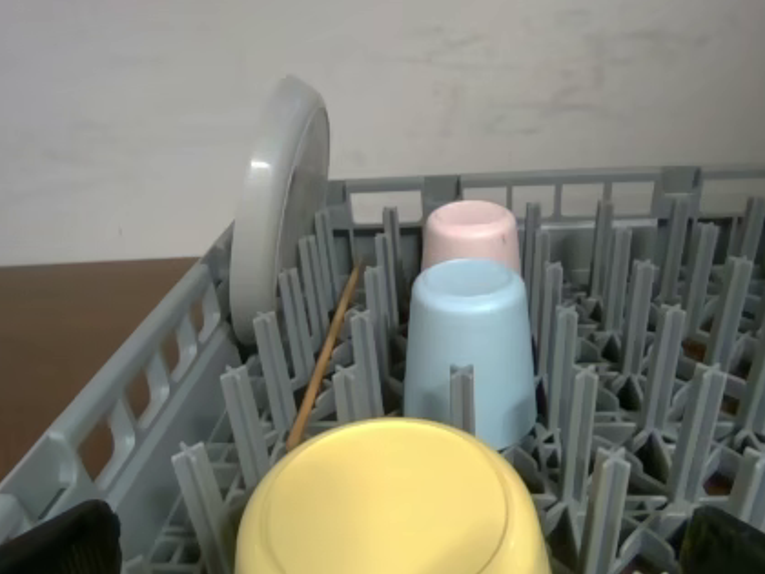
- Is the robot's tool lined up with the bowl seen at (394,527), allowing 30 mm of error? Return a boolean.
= false
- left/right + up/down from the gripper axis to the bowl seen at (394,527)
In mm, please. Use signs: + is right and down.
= [-1, 64]
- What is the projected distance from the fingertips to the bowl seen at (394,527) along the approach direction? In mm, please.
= 68
